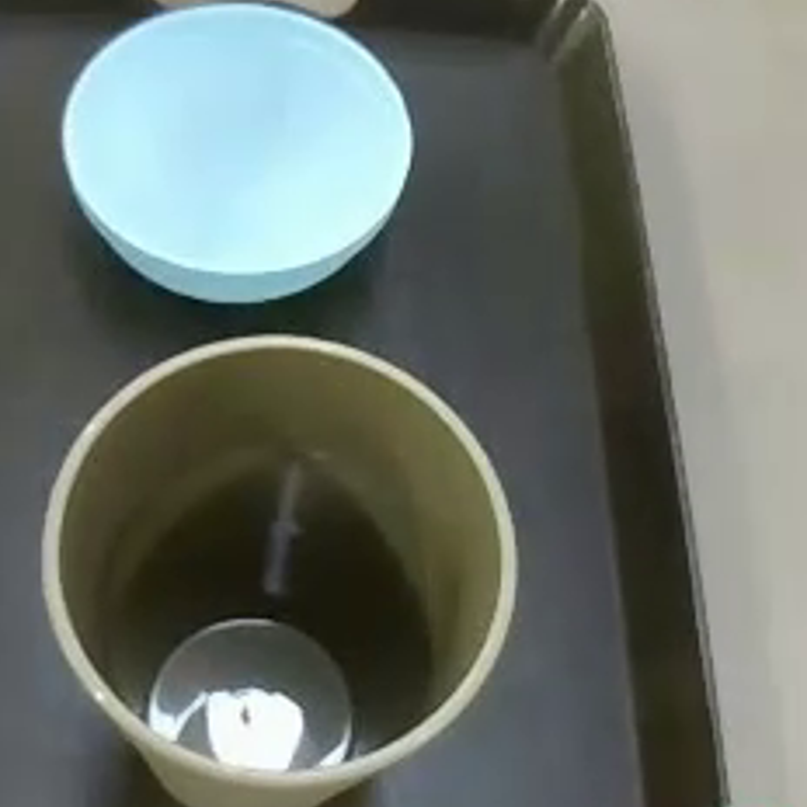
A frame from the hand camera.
1. Can you estimate how wide the light blue bowl actually is?
11.2 cm
2. Depth reading at the light blue bowl?
39.3 cm
